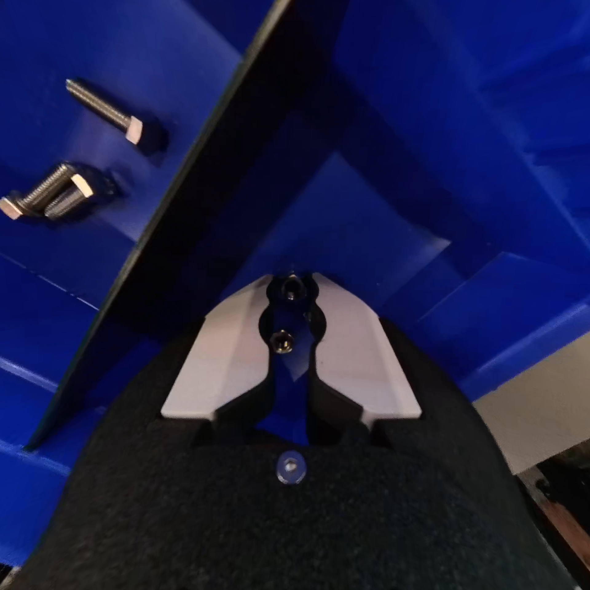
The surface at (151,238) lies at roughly 0.064 m from the camera.
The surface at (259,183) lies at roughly 0.125 m from the camera.
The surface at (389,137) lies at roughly 0.115 m from the camera.
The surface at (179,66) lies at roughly 0.105 m from the camera.
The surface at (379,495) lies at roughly 0.045 m from the camera.
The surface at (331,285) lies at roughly 0.115 m from the camera.
